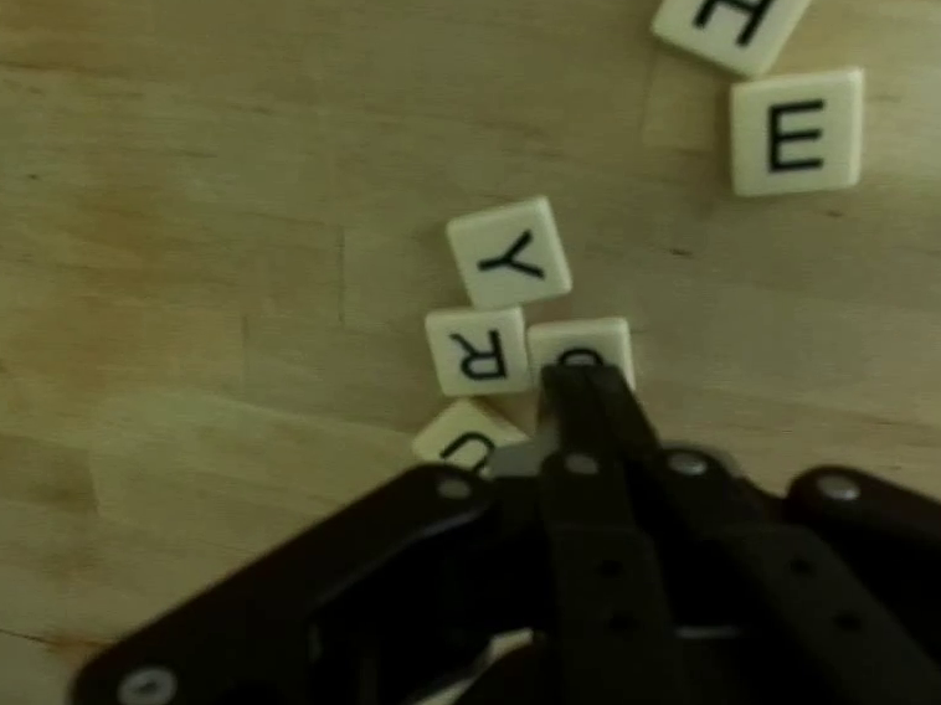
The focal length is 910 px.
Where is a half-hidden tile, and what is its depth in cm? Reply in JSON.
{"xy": [603, 336], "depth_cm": 16.9}
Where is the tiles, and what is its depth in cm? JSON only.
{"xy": [510, 252], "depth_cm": 16.3}
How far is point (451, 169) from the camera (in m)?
0.16
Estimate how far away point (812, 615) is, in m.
0.09
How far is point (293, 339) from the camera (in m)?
0.19
